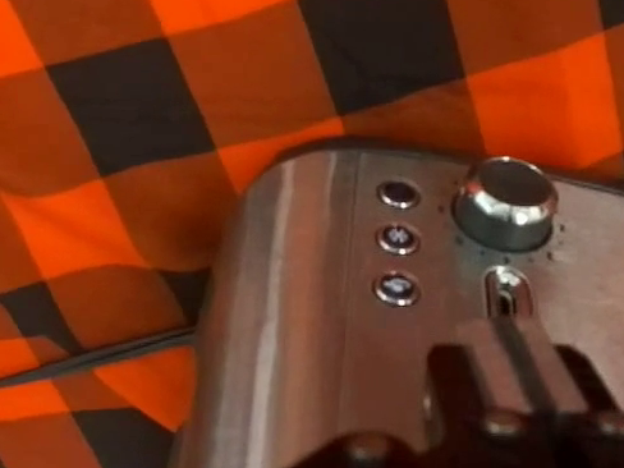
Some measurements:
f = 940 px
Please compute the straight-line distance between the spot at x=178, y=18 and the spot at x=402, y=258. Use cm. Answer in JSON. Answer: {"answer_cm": 10.0}
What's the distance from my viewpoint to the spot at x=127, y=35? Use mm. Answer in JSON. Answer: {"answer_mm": 280}
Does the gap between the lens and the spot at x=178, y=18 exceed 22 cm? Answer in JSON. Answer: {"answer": true}
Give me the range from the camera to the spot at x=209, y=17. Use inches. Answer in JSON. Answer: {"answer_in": 10.8}
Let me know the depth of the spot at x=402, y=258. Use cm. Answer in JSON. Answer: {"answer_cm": 23.5}
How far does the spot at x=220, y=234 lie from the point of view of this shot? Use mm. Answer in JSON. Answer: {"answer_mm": 313}
